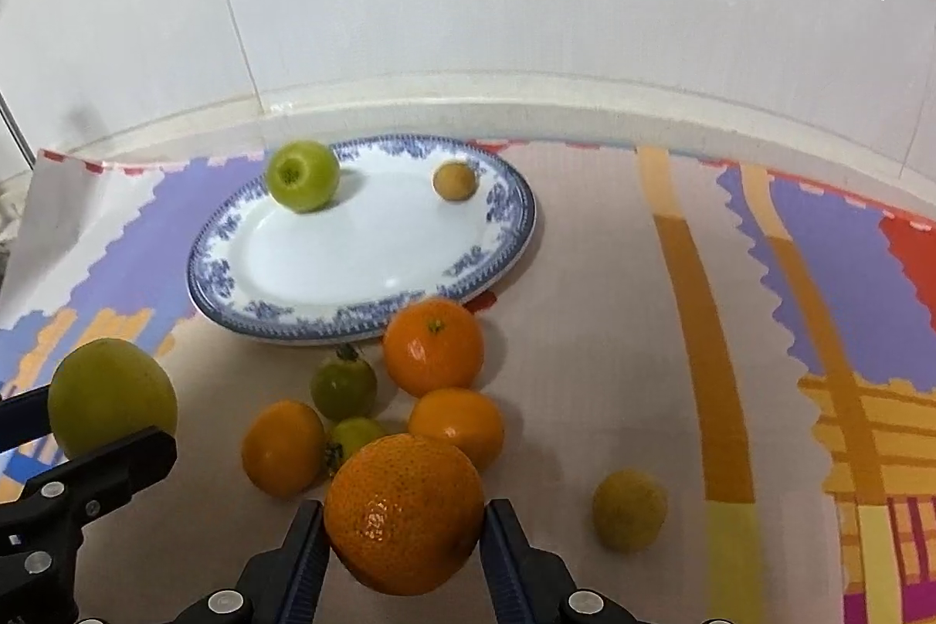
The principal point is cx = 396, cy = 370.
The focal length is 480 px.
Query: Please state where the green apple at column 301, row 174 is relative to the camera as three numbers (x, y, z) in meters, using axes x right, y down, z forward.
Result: [-0.066, -0.134, 0.280]
